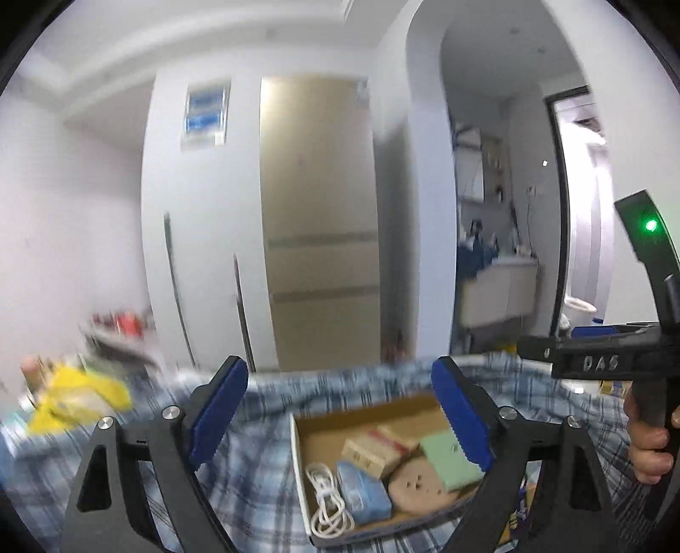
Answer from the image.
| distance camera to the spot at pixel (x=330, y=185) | 110 centimetres. |
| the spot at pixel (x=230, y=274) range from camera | 157 centimetres. |
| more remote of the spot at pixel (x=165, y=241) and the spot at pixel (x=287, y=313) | The spot at pixel (x=165, y=241). |
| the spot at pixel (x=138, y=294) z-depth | 248 centimetres. |
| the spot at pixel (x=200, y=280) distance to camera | 154 centimetres. |
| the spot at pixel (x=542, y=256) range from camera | 161 centimetres. |
